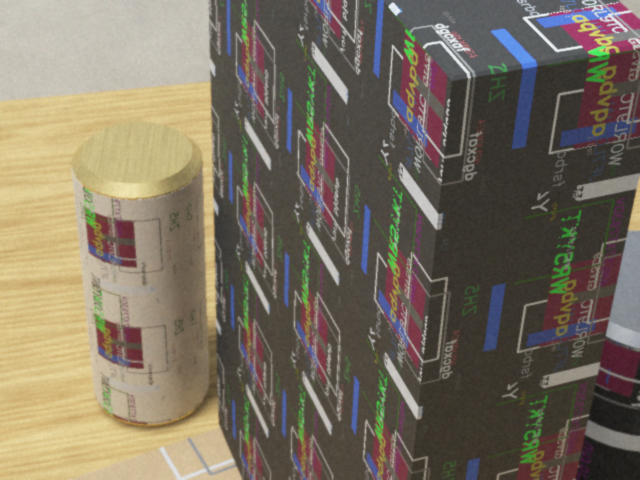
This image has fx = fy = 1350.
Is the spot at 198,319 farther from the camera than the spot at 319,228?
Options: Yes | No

Yes

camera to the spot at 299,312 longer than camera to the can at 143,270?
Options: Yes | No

No

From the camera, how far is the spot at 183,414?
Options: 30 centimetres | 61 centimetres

61 centimetres

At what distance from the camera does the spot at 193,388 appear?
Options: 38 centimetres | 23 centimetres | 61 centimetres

61 centimetres

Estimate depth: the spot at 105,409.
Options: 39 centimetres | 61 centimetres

61 centimetres

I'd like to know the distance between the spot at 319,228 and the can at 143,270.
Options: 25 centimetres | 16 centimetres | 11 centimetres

16 centimetres

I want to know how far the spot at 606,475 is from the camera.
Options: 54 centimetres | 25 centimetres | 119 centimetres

54 centimetres

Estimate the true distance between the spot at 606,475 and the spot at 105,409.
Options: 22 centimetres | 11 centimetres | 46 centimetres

22 centimetres

